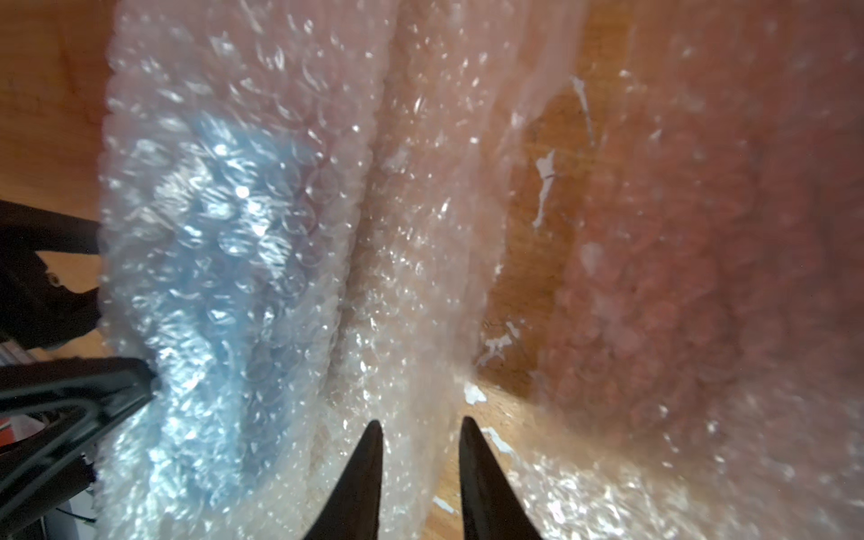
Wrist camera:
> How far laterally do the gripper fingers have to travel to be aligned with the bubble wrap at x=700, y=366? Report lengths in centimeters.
7.6 cm right
